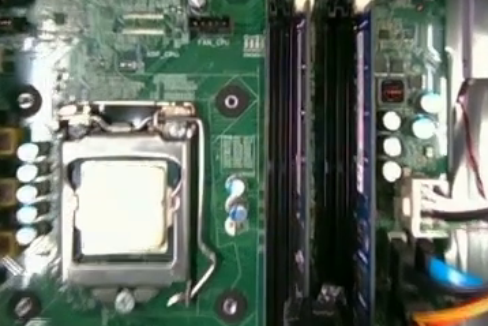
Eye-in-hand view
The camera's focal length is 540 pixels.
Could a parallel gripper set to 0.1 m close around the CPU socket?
Yes.
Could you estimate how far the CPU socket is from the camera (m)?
0.193
